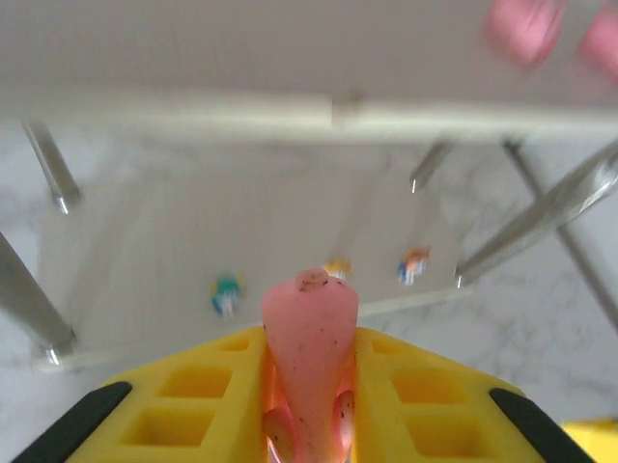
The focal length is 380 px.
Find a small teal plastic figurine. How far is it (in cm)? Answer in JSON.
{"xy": [226, 289], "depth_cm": 35.4}
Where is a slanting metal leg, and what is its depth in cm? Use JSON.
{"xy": [591, 182], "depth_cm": 33.5}
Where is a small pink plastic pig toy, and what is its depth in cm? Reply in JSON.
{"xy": [522, 26], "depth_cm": 21.9}
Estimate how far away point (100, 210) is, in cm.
40.8
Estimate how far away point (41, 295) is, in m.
0.262
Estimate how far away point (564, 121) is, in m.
0.207
